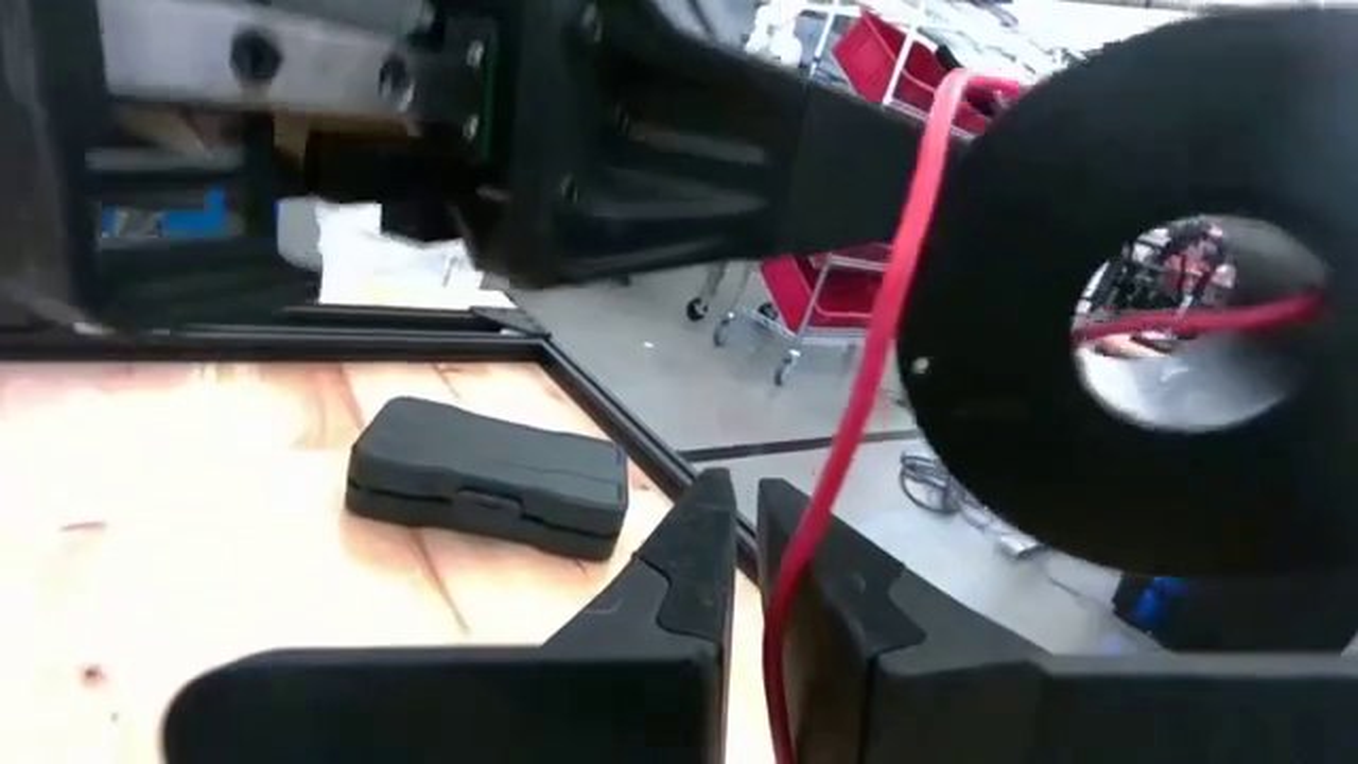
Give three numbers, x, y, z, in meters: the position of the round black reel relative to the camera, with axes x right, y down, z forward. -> [0.046, 0.003, 0.093]
